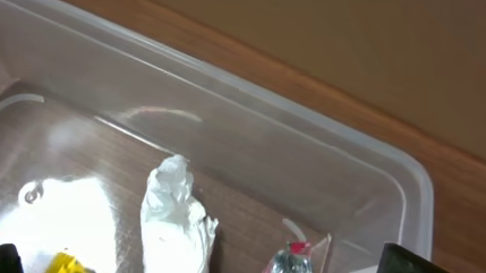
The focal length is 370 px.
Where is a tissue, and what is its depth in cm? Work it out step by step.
Pixel: (175, 228)
Edges: (142, 242), (213, 242)
Size in the image = 213 - 142 = 71 px
Real size: about 4.3 cm
Depth = focal length * real size / size in the image = 370 * 4.3 / 71 = 22.4 cm
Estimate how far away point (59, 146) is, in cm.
28.4
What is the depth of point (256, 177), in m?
0.27
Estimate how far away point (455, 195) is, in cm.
29.4
